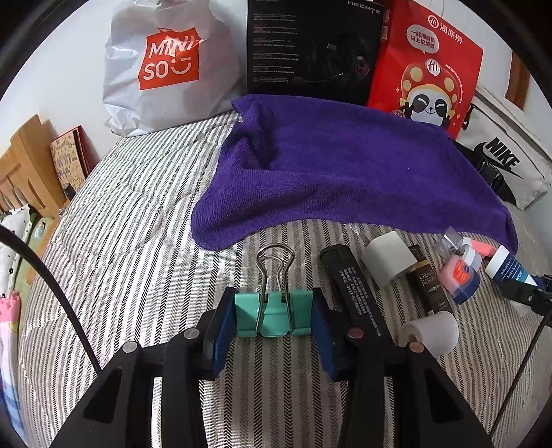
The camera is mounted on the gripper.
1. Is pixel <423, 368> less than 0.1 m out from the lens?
Yes.
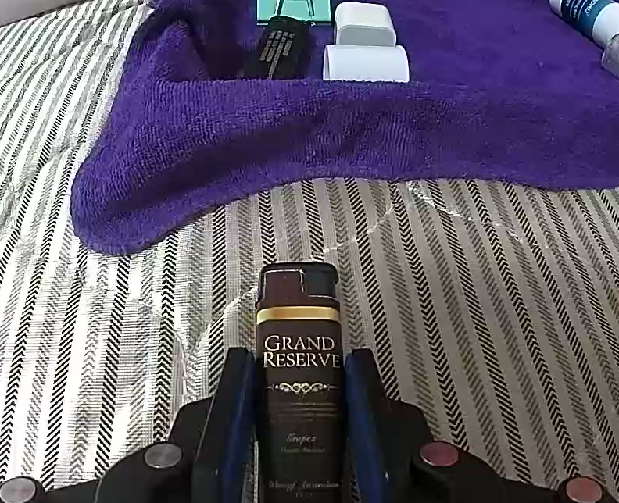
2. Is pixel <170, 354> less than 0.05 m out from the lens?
No.
